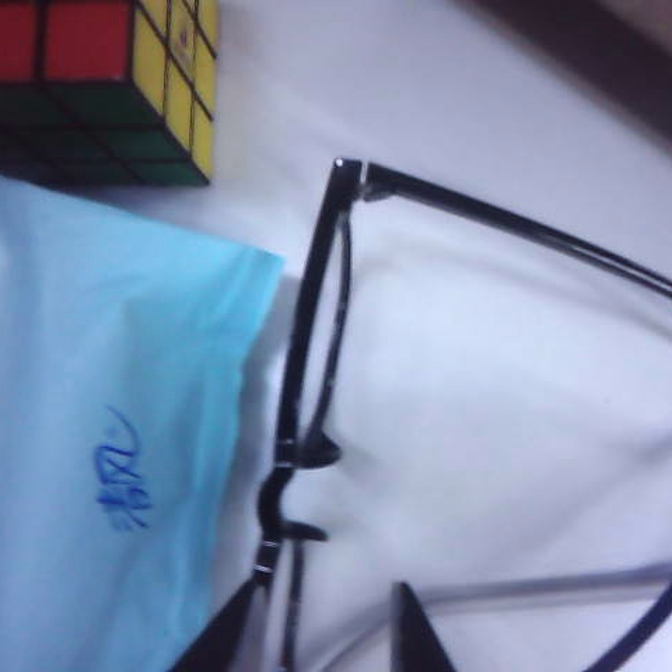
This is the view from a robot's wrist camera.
<question>How far left or right should I steer the arm to line up with the tissue pack at (83, 448), in mm? A rough figure will do. Answer in JSON. Use signs: + is right.</question>
<answer>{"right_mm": -56}</answer>
<question>How far forward must the end effector still travel before its fingertips draw level with the tissue pack at (83, 448), in mm? A rough figure will do. Answer in JSON.</question>
<answer>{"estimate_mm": 42}</answer>
